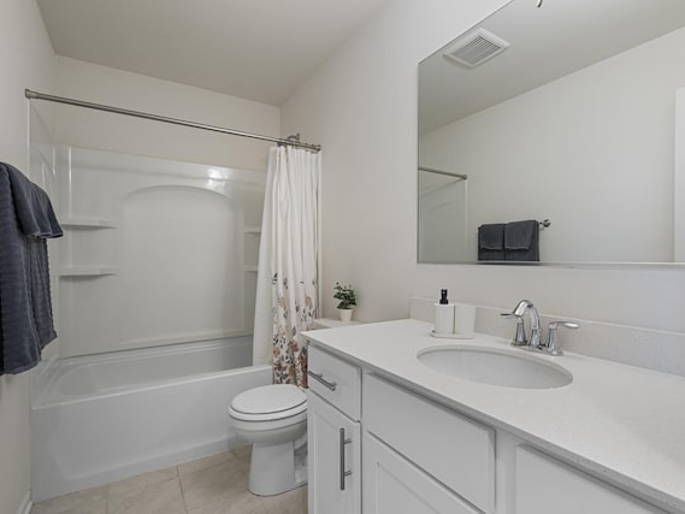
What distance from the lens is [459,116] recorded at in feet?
4.77

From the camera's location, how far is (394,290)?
5.84 feet

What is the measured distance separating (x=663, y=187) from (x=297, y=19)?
1.93 metres

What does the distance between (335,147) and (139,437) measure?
1.97 m

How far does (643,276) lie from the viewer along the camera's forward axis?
91 centimetres

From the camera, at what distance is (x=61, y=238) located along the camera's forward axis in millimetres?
2304

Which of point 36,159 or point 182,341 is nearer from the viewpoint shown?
point 36,159

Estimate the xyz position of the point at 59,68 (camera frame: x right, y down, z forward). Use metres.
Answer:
(-1.91, -1.28, 2.43)

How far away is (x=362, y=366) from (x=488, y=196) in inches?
31.8

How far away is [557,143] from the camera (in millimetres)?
1112

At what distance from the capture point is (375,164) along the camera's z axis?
6.28 feet

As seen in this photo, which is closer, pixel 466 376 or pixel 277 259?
pixel 466 376

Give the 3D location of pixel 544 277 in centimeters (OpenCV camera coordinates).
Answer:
(66, 7, 113)

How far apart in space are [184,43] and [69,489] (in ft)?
8.28

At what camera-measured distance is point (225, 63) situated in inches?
97.8

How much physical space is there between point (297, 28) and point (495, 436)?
2.26 metres

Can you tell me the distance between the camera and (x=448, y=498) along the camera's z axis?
0.71 m

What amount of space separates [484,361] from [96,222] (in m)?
2.52

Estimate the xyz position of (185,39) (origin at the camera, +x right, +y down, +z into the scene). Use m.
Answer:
(-0.97, -1.35, 2.21)

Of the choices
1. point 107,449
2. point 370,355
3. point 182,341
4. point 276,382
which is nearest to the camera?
point 370,355

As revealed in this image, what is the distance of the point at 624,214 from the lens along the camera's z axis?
95 centimetres

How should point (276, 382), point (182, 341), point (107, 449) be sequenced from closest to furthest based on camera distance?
point (107, 449), point (276, 382), point (182, 341)

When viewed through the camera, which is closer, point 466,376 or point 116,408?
point 466,376
